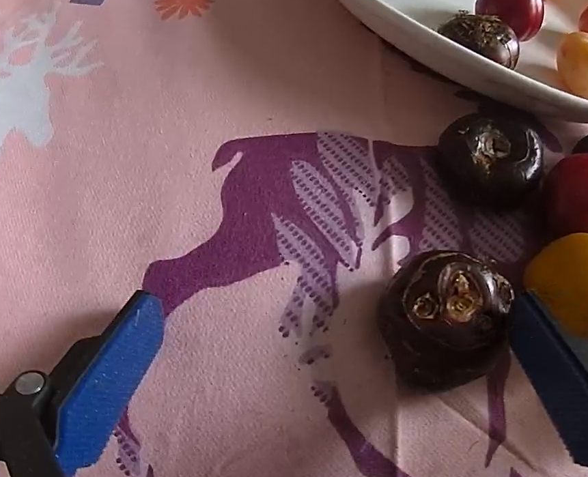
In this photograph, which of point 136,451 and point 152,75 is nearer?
point 136,451

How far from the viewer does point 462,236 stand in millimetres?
146

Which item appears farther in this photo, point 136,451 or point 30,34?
point 30,34

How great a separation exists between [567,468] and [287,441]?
3.67 inches

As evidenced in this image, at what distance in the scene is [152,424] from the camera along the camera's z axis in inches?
4.16

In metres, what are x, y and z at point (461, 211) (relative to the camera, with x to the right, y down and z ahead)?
(0.063, -0.009, 0.151)

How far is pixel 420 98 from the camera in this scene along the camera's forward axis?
178 millimetres

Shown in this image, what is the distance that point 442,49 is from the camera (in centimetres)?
14.4

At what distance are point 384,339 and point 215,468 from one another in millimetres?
63

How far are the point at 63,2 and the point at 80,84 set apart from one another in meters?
0.082

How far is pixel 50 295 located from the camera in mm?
119

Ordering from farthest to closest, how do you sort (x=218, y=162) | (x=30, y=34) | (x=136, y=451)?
(x=30, y=34) > (x=218, y=162) > (x=136, y=451)

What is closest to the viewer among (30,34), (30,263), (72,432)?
(72,432)

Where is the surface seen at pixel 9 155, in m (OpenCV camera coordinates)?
(-0.115, -0.028, 0.138)

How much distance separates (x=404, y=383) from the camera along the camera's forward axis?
118 millimetres

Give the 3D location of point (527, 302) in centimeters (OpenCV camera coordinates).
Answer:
(6.1, 1.9, 9.9)

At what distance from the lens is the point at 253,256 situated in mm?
134

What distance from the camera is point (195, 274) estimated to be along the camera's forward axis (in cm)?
12.9

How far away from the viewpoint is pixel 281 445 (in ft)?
0.351

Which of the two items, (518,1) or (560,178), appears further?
(518,1)

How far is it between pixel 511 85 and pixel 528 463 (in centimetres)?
14.0

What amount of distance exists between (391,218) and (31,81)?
171 mm
